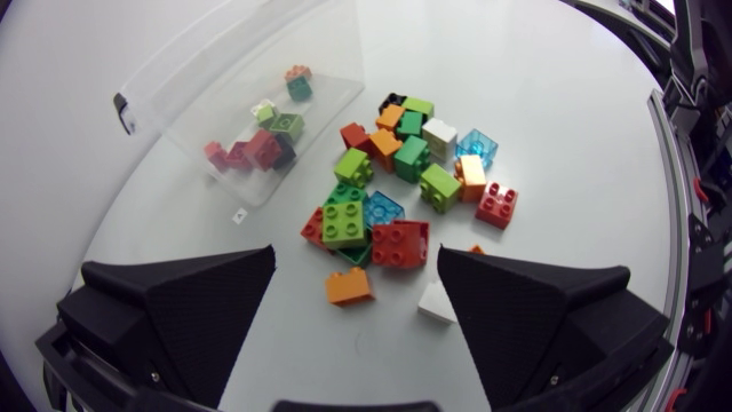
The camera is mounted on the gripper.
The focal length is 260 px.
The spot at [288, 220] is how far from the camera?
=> 259 millimetres
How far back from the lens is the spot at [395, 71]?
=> 356 millimetres
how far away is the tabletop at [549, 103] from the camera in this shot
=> 265 millimetres
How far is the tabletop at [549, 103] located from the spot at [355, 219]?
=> 304 millimetres
